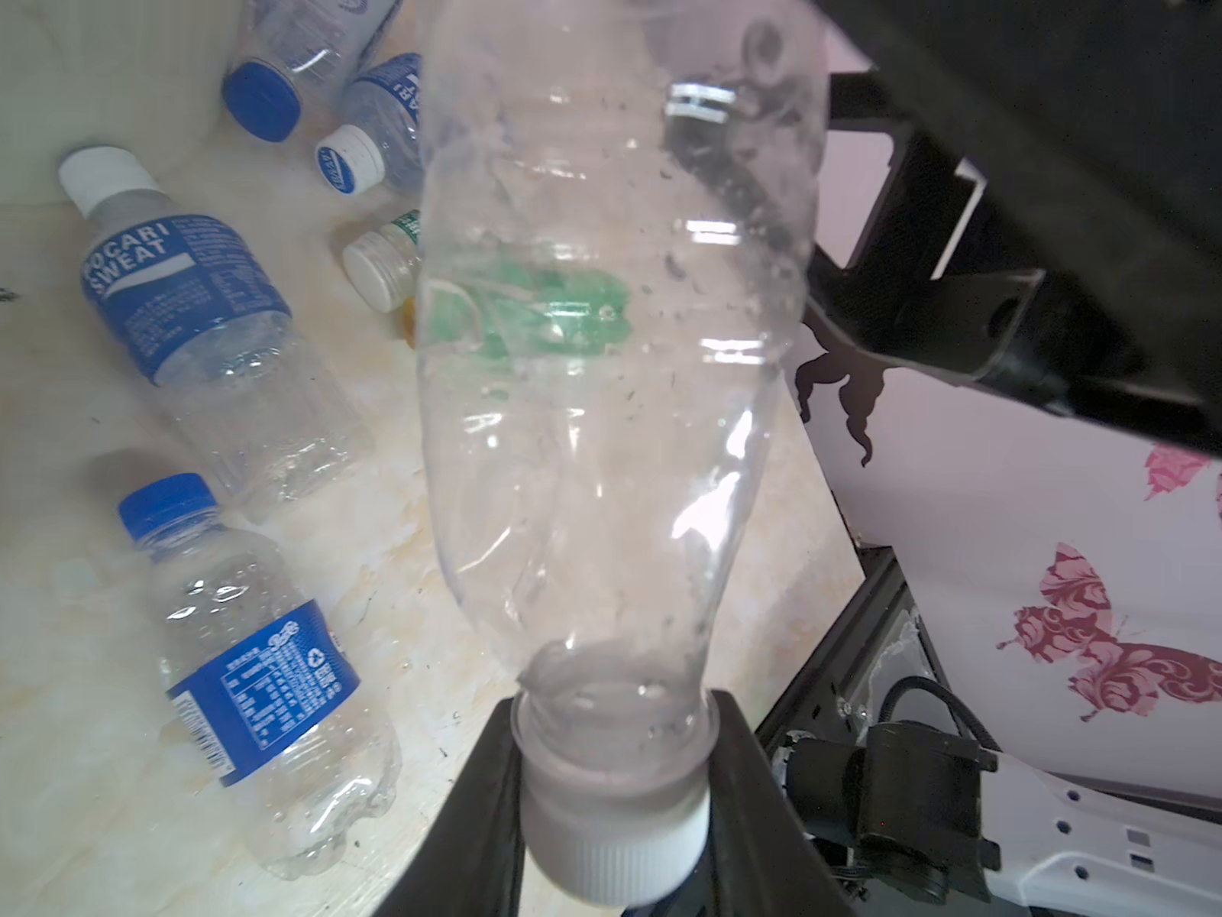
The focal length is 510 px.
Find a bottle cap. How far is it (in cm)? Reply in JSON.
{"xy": [97, 173], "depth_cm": 21.4}
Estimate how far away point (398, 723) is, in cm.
26.8
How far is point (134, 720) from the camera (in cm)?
21.1
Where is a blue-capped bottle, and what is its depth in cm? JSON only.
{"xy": [275, 708], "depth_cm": 19.4}
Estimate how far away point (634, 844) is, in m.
0.071
